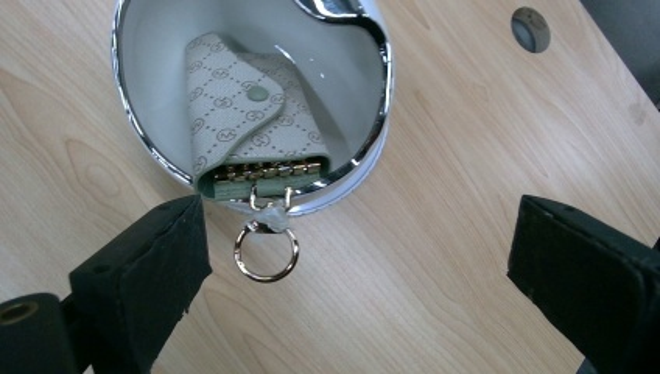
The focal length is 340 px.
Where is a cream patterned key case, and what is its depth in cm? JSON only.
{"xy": [257, 139], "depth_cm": 15.6}
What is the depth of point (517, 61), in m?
0.32
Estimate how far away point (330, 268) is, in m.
0.24
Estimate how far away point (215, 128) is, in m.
0.15
